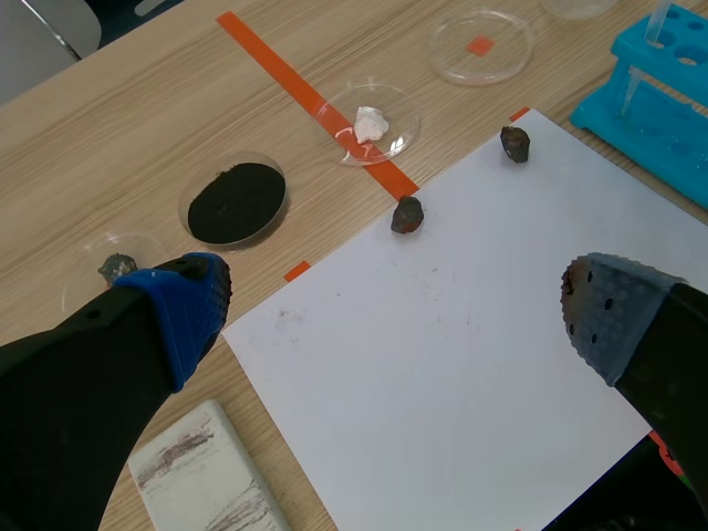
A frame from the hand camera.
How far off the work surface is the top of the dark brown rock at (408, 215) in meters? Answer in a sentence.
Its top is 0.021 meters up.

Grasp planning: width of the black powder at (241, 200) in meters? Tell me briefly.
Roughly 0.083 meters.

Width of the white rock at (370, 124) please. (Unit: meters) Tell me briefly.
Looks like 0.027 meters.

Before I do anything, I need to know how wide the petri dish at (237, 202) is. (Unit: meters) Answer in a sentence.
My estimate is 0.090 meters.

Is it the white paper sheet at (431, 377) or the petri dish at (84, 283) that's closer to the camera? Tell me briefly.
The white paper sheet, by the look of it.

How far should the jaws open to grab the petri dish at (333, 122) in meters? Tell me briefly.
Around 0.092 meters across.

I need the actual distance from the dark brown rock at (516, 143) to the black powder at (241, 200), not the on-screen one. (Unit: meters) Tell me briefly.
Around 0.215 meters.

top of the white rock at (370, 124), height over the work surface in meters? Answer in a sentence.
Its top is 0.016 meters up.

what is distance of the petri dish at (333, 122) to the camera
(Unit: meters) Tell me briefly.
Looks like 0.376 meters.

